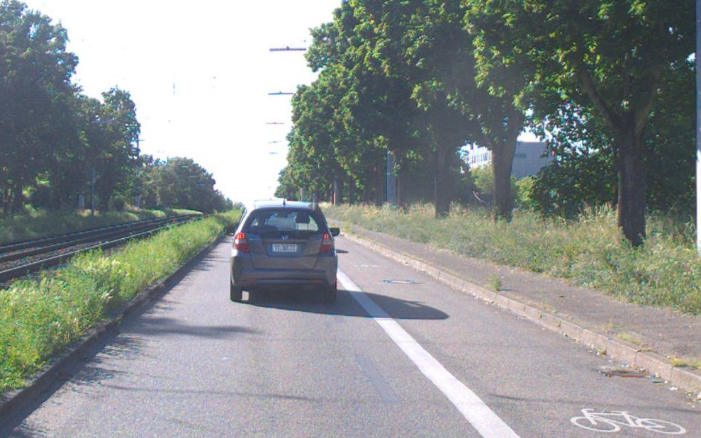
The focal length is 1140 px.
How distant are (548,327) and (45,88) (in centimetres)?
6048

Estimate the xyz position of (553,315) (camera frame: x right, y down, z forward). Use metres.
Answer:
(2.67, 1.20, 15.22)

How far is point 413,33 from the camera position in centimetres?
3151

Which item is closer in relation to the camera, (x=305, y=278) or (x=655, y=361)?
(x=655, y=361)

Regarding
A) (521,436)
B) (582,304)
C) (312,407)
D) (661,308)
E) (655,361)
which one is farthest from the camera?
(582,304)

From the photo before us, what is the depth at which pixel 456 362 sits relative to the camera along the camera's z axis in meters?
11.0

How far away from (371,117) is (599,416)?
36006 millimetres

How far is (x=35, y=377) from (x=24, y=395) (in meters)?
0.70

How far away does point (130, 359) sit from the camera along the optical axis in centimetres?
1070

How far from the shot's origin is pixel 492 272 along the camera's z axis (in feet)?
75.0

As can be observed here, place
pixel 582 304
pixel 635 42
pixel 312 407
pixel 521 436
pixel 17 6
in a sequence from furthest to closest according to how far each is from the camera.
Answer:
pixel 17 6, pixel 635 42, pixel 582 304, pixel 312 407, pixel 521 436

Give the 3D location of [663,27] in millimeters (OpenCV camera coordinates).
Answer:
(5571, -3260, 20675)

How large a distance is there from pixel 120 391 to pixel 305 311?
7.09 m

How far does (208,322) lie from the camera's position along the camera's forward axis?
1427 centimetres

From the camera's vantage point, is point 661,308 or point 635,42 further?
point 635,42

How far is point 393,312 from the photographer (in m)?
15.8

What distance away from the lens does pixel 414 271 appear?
25.4 meters

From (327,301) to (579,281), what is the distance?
4630mm

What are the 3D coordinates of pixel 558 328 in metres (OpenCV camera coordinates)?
(2.64, 1.32, 14.72)

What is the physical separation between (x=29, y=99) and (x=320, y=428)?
65.8 meters

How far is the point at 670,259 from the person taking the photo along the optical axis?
16.6 m

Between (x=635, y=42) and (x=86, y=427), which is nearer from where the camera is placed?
(x=86, y=427)

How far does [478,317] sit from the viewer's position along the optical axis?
15527 millimetres
